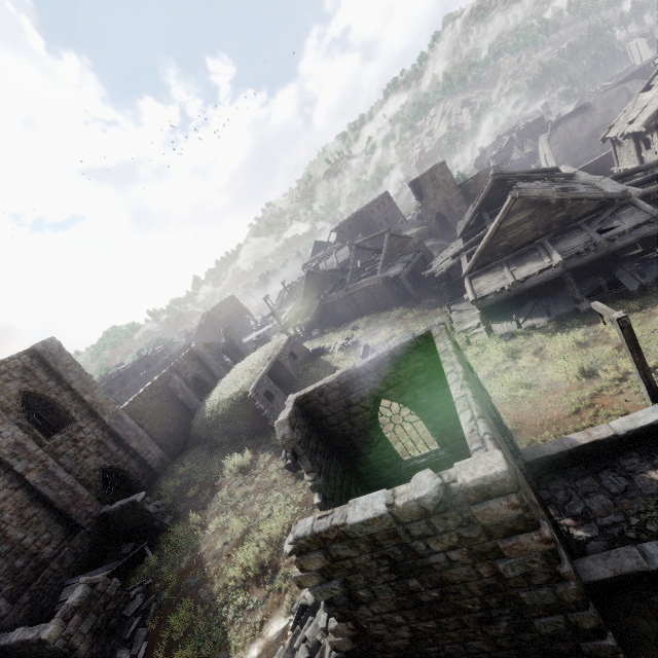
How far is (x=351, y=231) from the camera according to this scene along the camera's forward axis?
203 ft

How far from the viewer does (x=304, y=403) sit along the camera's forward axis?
11.6 meters

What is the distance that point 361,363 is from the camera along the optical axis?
1078 cm

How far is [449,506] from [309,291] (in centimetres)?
3949

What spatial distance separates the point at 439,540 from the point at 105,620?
1376 cm

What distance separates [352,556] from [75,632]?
39.5ft

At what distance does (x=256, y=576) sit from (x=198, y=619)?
7.36 feet

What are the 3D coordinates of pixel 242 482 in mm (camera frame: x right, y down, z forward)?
(-4642, 8212, 17578)

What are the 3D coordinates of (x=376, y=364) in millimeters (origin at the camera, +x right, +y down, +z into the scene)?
(1537, 1140, 10578)

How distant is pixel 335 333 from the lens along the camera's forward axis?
110 ft

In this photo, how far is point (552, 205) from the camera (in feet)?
58.4

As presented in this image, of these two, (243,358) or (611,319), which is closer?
(611,319)

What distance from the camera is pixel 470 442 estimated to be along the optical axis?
17.9 feet

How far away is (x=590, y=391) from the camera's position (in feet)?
40.0

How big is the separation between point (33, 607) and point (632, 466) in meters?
23.3

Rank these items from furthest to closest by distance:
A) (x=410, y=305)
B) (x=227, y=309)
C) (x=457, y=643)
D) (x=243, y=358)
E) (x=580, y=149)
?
(x=227, y=309), (x=580, y=149), (x=243, y=358), (x=410, y=305), (x=457, y=643)

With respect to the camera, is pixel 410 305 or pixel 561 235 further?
pixel 410 305

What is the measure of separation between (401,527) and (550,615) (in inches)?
124

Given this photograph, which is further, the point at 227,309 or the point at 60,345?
the point at 227,309

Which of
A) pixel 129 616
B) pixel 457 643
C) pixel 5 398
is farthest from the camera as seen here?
pixel 5 398

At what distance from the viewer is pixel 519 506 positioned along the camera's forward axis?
481 centimetres

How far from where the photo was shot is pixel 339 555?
19.5ft

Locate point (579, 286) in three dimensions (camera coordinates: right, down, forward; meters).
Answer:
(14.14, -2.41, 18.58)
